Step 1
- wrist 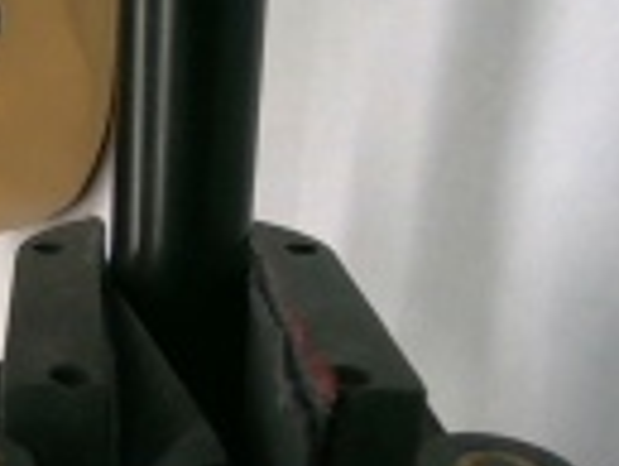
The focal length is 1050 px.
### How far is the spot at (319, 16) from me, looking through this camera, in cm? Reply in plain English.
The range from the camera to the spot at (319, 16) is 15.6 centimeters.

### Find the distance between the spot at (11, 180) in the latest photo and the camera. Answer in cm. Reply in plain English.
From where the picture was taken, the spot at (11, 180) in the latest photo is about 19.4 centimeters away.

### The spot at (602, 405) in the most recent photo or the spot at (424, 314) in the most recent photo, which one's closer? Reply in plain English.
Of the spot at (424, 314) in the most recent photo and the spot at (602, 405) in the most recent photo, the one in front from the camera's view is the spot at (602, 405) in the most recent photo.

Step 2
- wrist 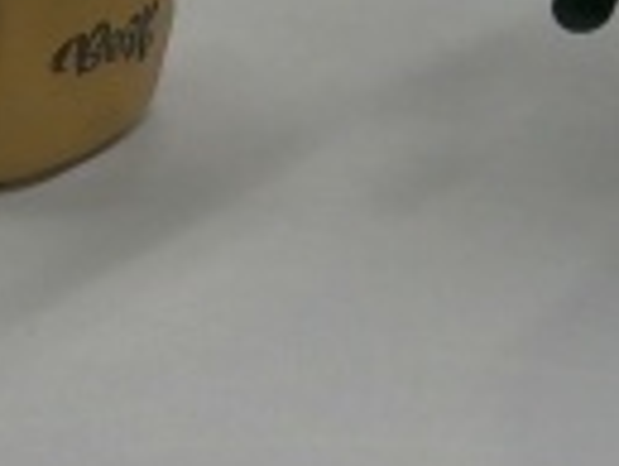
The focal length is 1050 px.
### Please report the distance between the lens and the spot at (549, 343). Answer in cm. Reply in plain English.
The picture puts the spot at (549, 343) at a depth of 23.5 centimeters.

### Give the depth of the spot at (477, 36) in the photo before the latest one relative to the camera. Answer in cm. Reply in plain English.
The camera depth at the spot at (477, 36) in the photo before the latest one is 13.2 centimeters.

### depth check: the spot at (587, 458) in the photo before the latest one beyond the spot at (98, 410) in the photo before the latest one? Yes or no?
Yes.

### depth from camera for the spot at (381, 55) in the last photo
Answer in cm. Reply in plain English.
From where the picture was taken, the spot at (381, 55) in the last photo is about 33.1 centimeters away.

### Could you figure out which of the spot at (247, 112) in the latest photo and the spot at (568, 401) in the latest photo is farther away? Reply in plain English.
Seen from the camera, of the spot at (247, 112) in the latest photo and the spot at (568, 401) in the latest photo the further one is the spot at (247, 112) in the latest photo.

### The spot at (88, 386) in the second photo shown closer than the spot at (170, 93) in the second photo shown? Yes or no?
Yes.

